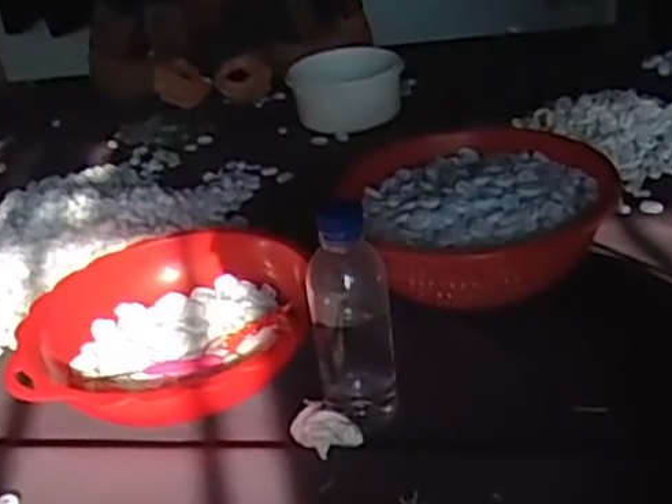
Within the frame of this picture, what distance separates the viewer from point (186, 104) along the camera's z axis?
4.341 ft

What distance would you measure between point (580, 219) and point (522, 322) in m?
0.10

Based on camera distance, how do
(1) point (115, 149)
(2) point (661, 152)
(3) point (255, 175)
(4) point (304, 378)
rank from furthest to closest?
(1) point (115, 149) → (3) point (255, 175) → (2) point (661, 152) → (4) point (304, 378)

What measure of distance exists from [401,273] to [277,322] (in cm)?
11.0

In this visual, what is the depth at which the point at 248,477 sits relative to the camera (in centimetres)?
59.7

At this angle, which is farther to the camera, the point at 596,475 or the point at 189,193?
the point at 189,193

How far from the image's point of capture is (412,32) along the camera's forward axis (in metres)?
2.89

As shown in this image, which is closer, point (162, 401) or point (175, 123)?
point (162, 401)

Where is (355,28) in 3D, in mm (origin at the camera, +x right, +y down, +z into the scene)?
(31, -355, 1361)

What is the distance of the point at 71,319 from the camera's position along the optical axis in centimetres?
76.4

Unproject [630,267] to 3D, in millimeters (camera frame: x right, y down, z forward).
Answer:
(277, 15, 796)

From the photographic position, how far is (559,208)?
726 mm

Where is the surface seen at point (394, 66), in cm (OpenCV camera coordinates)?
(7.8, -24.6, 113.6)

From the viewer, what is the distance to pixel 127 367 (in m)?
0.72

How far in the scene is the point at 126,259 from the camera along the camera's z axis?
0.79 meters

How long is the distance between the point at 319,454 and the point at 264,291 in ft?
0.68

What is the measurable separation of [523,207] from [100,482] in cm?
40.2

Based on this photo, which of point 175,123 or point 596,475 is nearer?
point 596,475

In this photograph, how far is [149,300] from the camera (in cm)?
79.0

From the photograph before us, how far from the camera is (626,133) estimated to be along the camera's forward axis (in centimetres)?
98.6

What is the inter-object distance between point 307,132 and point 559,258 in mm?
578

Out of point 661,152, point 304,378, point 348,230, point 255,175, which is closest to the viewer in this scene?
point 348,230

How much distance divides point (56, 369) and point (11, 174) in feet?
1.92
